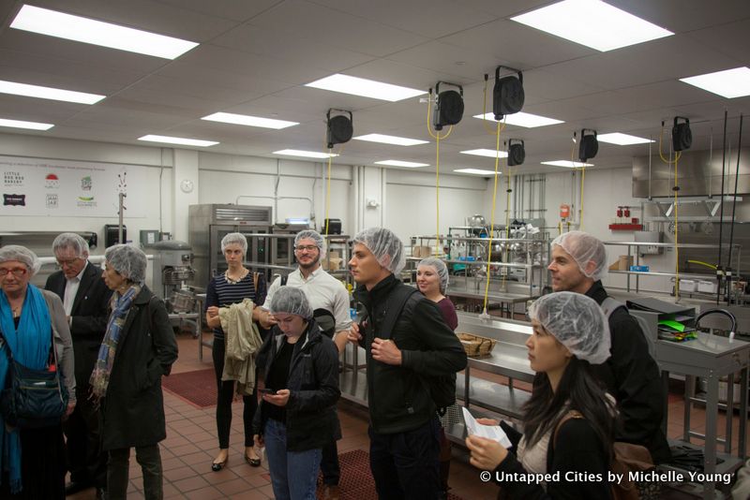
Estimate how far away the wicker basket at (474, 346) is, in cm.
347.7
